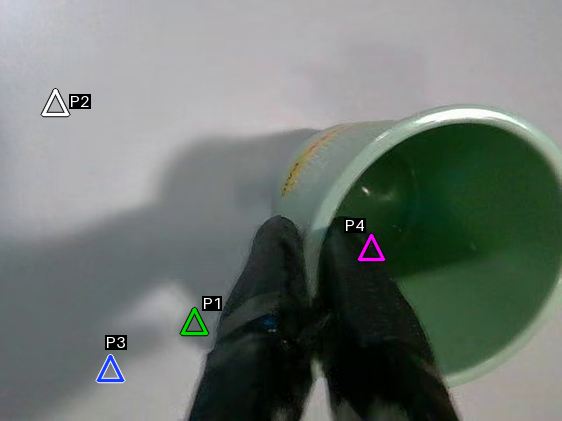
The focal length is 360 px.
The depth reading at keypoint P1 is seventeen centimetres.
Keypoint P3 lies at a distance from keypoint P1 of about four centimetres.
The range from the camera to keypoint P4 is eight centimetres.
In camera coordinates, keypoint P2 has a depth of fifteen centimetres.
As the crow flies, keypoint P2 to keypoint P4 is fourteen centimetres.
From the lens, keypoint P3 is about sixteen centimetres away.
